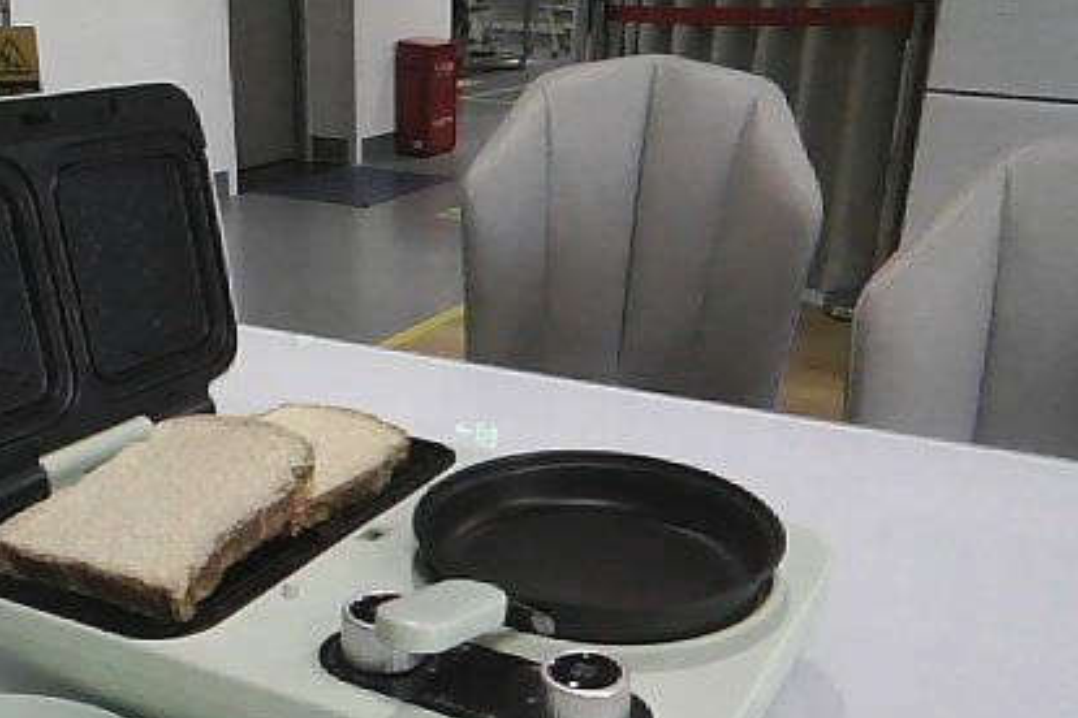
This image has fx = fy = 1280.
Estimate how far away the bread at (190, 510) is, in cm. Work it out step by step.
Physical size ≈ 13.1 cm
Edges: (67, 589), (302, 440)
Size in pixels = √((302 − 67)² + (589 − 440)²) = 278 px
Depth = focal length × physical size / size in pixels = 1280 × 13.1 / 278 = 60.3 cm
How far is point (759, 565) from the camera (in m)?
0.56
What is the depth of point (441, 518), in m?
0.59
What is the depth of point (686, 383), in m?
1.84
